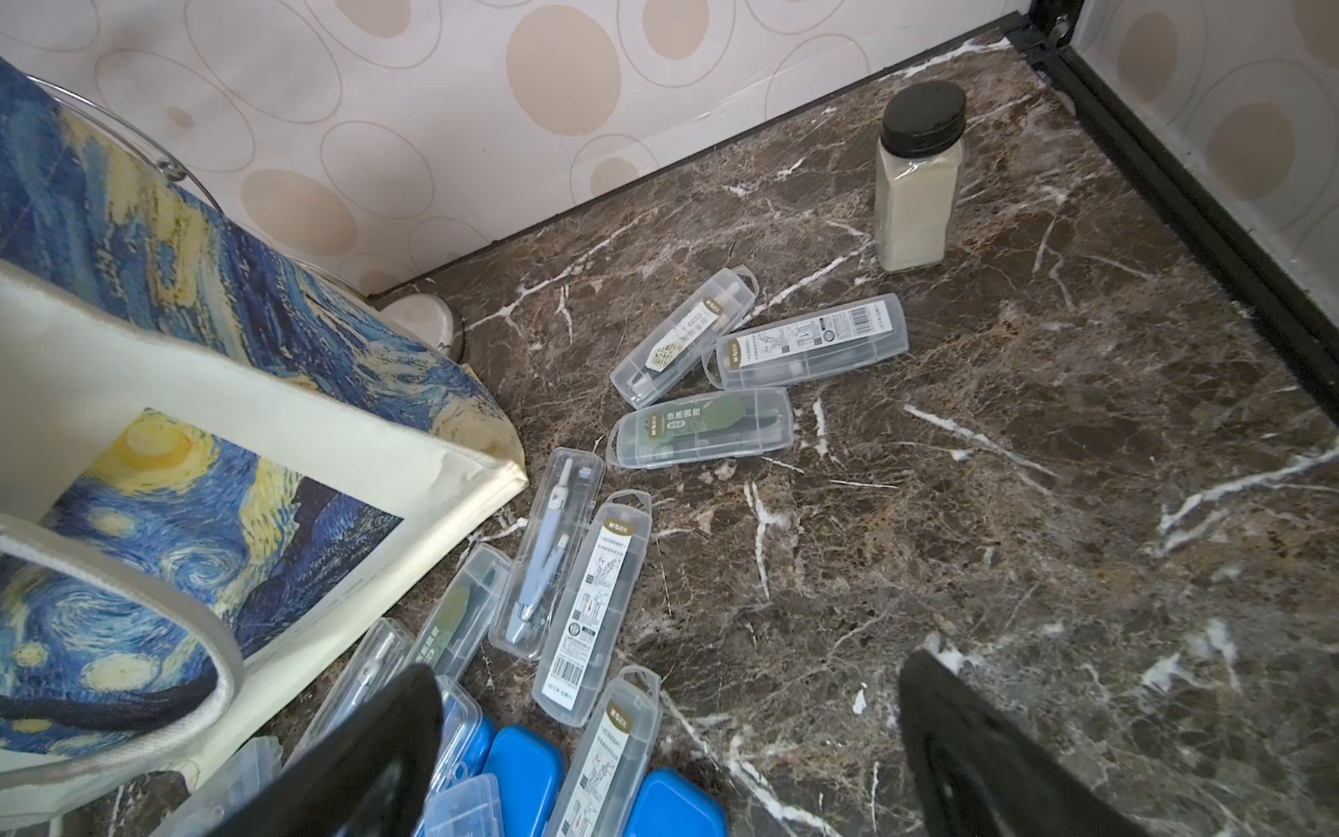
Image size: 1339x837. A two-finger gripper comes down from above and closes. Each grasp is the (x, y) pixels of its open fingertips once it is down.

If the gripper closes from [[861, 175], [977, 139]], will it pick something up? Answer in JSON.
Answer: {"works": true}

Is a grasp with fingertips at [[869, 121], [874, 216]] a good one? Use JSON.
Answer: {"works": false, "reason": "slips"}

